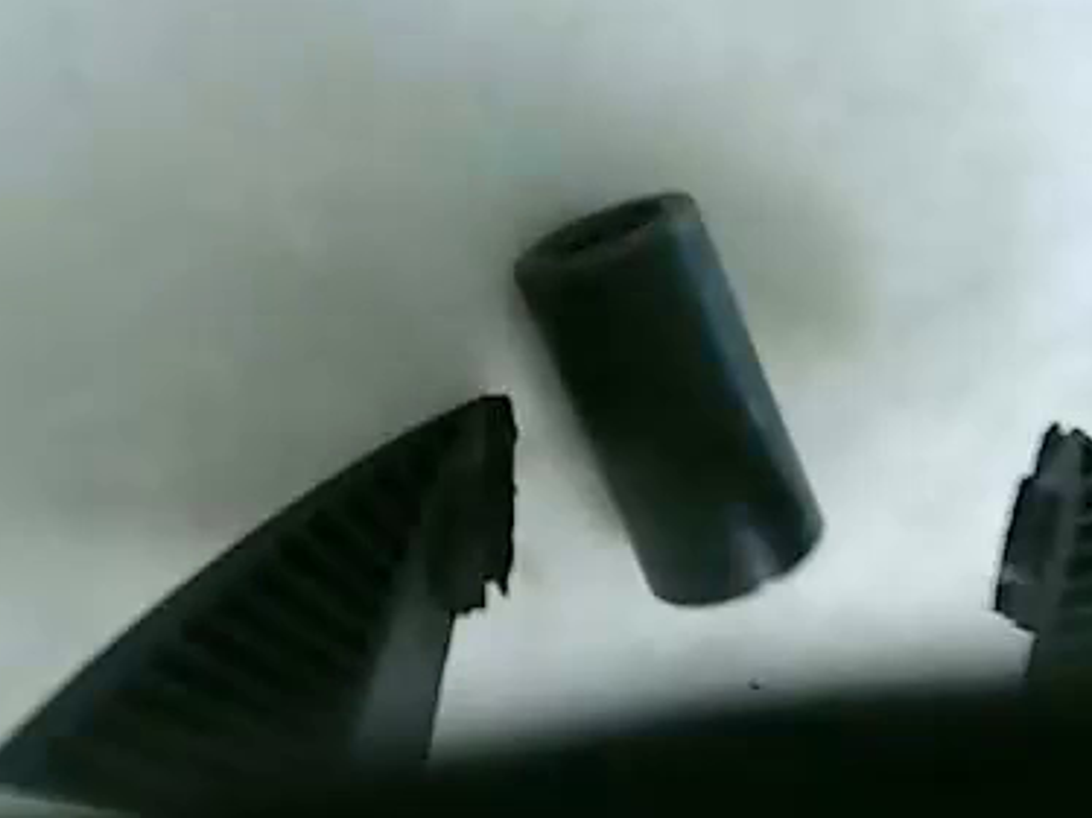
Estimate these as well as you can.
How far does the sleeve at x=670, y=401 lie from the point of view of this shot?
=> About 11.6 cm.
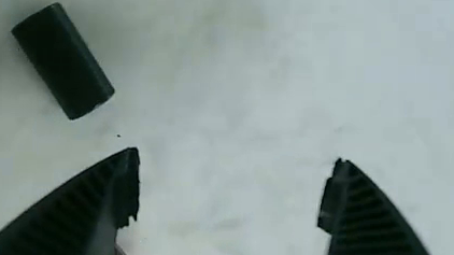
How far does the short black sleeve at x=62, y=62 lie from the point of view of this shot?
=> About 15.3 cm.
